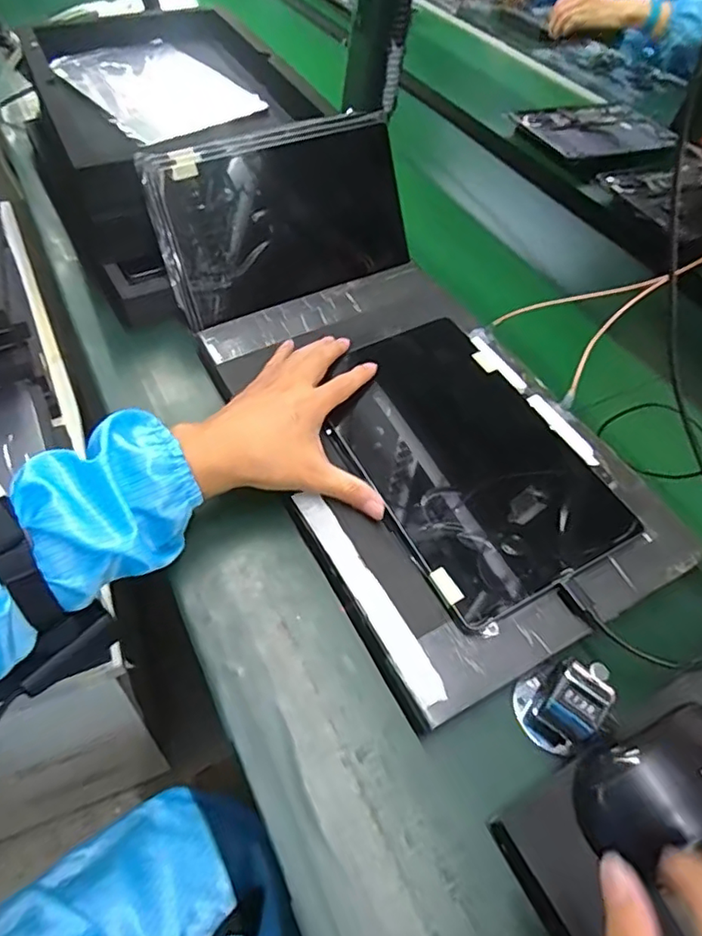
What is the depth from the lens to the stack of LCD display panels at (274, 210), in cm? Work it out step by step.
Opposite edges: (156, 242), (398, 191)
Real span across the view ≈ 25.6 cm
Apparent span = √((398 − 156)² + (242 − 191)²) = 247 px
Focal length ≈ 570 px
Distance from the camera = focal length × real span / apparent span = 570 × 25.6 / 247 = 59.1 cm
